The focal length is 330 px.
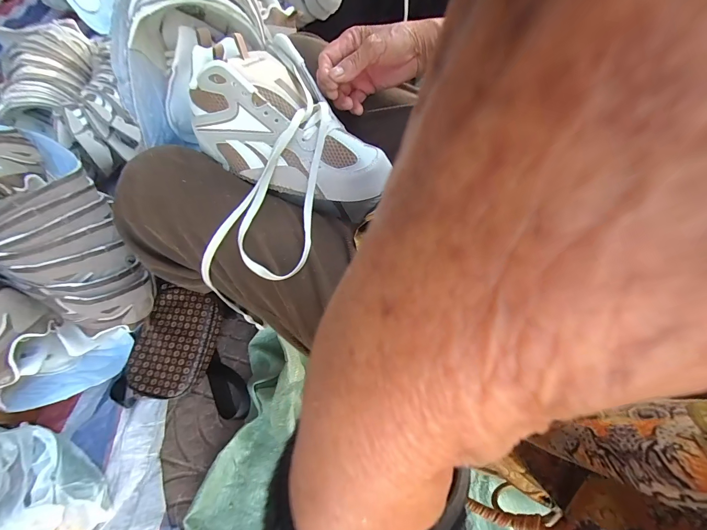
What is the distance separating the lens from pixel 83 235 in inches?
21.18

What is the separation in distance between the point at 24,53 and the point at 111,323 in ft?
2.281

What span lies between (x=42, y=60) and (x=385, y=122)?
884 mm

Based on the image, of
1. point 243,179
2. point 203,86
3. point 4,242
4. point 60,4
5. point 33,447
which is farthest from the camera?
point 60,4

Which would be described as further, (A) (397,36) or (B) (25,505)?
(B) (25,505)

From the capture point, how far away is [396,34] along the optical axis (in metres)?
0.353

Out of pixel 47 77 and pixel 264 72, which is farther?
pixel 47 77

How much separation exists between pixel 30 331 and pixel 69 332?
0.287 feet

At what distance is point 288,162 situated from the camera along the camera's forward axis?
1.159 ft

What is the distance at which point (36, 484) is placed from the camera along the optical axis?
1.739 feet

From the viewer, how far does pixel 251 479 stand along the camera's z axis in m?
0.602

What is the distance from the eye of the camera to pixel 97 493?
22.29 inches

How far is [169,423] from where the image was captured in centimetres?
63.7

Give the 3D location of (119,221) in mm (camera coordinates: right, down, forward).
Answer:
(-261, -48, 368)

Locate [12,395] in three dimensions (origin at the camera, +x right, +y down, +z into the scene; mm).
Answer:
(-569, 218, 550)

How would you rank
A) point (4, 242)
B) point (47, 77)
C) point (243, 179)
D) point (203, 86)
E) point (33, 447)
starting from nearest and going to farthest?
1. point (203, 86)
2. point (243, 179)
3. point (4, 242)
4. point (33, 447)
5. point (47, 77)

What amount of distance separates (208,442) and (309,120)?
2.054 ft

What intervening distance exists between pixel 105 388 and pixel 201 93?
59.5cm

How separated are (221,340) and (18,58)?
79.6 cm

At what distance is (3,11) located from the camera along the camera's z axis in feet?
3.082

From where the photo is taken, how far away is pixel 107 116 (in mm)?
730

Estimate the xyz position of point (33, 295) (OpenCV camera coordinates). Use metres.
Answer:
(-0.504, 0.047, 0.519)
